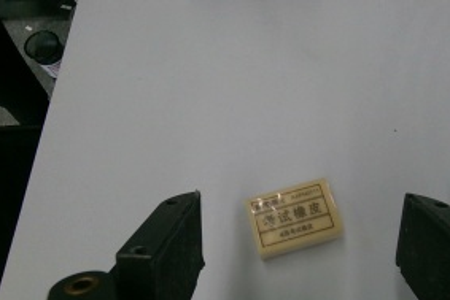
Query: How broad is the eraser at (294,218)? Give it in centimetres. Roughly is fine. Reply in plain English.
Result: Maybe 3 centimeters.
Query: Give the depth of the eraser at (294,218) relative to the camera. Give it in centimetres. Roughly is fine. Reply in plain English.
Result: That's 13 centimeters.
